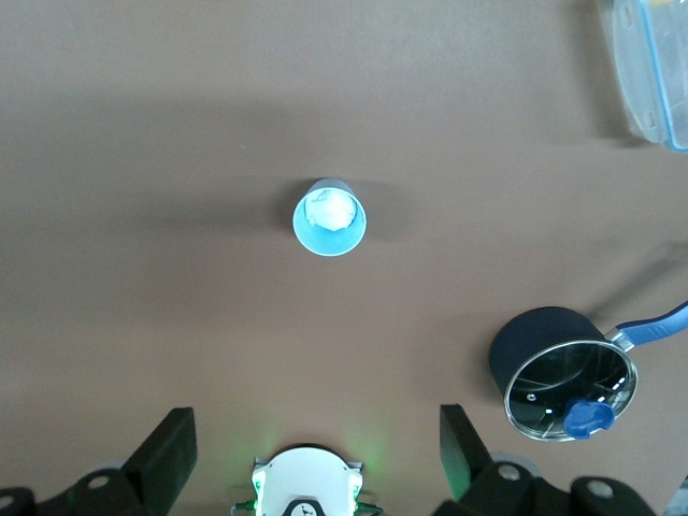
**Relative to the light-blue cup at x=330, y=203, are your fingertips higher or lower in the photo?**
Lower

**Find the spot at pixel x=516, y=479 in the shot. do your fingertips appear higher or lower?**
Higher

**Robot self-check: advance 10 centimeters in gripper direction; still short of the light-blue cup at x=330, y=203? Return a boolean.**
True

